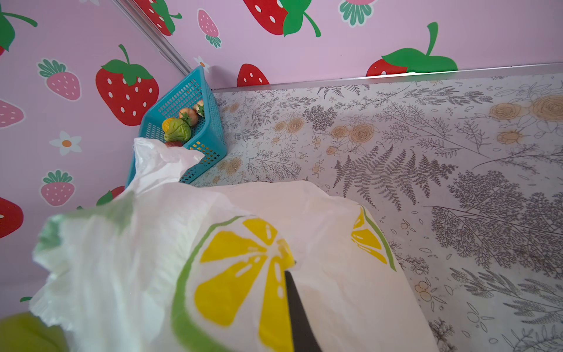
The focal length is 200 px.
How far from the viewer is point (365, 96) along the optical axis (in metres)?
0.382

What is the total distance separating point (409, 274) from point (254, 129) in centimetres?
41.0

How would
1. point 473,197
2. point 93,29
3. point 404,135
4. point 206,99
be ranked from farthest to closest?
point 93,29
point 206,99
point 404,135
point 473,197

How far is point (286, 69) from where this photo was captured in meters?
0.530

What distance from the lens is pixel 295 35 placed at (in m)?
0.435

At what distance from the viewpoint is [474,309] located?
19.2cm

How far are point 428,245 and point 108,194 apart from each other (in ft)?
2.803

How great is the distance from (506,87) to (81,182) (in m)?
0.982

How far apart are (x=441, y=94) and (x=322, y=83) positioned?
9.17 inches

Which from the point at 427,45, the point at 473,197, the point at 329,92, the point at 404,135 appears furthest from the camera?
the point at 329,92

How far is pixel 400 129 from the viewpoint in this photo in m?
0.316

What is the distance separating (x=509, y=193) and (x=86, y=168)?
3.049 ft

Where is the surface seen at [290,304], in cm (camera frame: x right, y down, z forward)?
(0.4, 4.1, 6.5)

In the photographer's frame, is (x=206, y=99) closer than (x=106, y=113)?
Yes

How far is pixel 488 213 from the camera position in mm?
220

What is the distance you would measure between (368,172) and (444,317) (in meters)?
0.178

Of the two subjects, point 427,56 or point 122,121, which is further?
point 122,121

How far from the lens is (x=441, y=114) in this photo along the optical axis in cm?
29.6

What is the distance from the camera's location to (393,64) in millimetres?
381

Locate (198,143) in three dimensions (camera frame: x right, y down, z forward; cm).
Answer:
(-17.4, -5.6, 43.5)

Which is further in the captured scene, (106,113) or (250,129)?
(106,113)

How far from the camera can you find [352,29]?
0.366 meters

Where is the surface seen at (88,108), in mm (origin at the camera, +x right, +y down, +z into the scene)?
(-562, -175, 584)
